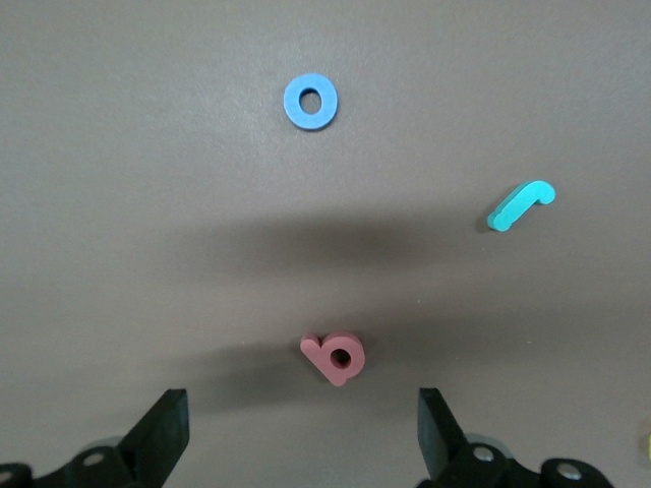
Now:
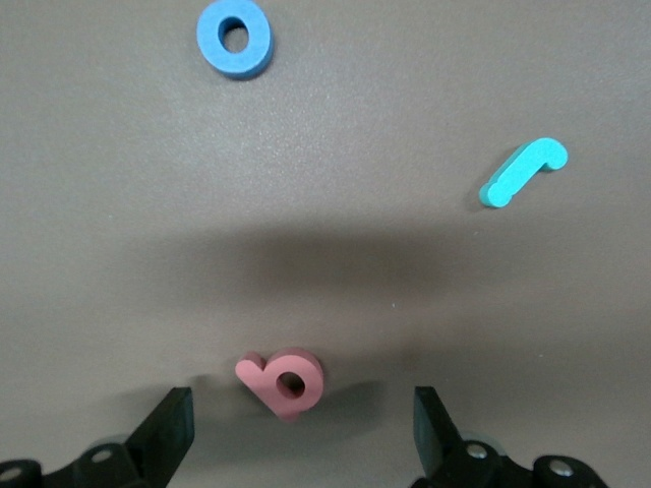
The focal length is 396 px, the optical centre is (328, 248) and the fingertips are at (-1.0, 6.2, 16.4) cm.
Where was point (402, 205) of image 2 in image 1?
[428, 224]
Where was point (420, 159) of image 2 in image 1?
[443, 192]
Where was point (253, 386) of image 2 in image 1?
[313, 359]
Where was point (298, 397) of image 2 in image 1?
[346, 367]
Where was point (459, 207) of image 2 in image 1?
[471, 229]
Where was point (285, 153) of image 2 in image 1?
[342, 185]
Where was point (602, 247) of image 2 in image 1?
[580, 262]
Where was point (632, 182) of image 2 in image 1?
[603, 215]
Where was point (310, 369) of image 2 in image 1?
[355, 347]
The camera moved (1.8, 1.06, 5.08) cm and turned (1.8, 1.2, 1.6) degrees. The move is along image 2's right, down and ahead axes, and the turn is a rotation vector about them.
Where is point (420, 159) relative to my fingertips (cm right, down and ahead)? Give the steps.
Same point in image 1: (443, 192)
Lens distortion: small
Corrected for the turn = (443, 192) rotated by (-1.8, -1.2, -1.6) degrees = (432, 202)
Parallax in y = 202 − 159 = 43 px
Pixels from centre = 202 − 248 = -46 px
Depth = (focal length × move down − pixels from centre × move ahead) / parallax = (396 × 1.06 − (-46) × 5.08) / 43 = (419.76 − (-233.68)) / 43 = 653.44 / 43 = 15.2 cm
Right of the camera = (x − centre x) × depth / focal length = (420 − 328) × 15.2 / 396 = 3.5 cm
Down from the camera = (y − centre y) × depth / focal length = (159 − 248) × 15.2 / 396 = -3.4 cm
From the fingertips = (right, down, depth) − fingertips = (3.5, -3.4, 15.2) − (-1.0, 6.2, 16.4) = (4.5, -9.6, -1.2) cm
Between the fingers? no
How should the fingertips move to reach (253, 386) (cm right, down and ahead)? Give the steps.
Same point in image 1: (313, 359)
Lens distortion: small
Corrected for the turn = (313, 359) rotated by (-1.8, -1.2, -1.6) degrees = (308, 373)
Parallax in x = 308 − 253 = 55 px
Pixels from centre = 308 − 328 = -20 px
Depth = (focal length × move right − pixels from centre × move ahead) / parallax = (396 × 1.8 − (-20) × 5.08) / 55 = (712.8 − (-101.6)) / 55 = 814.4 / 55 = 14.8 cm
Right of the camera = (x − centre x) × depth / focal length = (253 − 328) × 14.8 / 396 = -2.8 cm
Down from the camera = (y − centre y) × depth / focal length = (386 − 248) × 14.8 / 396 = 5.2 cm
From the fingertips = (right, down, depth) − fingertips = (-2.8, 5.2, 14.8) − (-1.0, 6.2, 16.4) = (-1.8, -1.0, -1.6) cm
Between the fingers? maybe
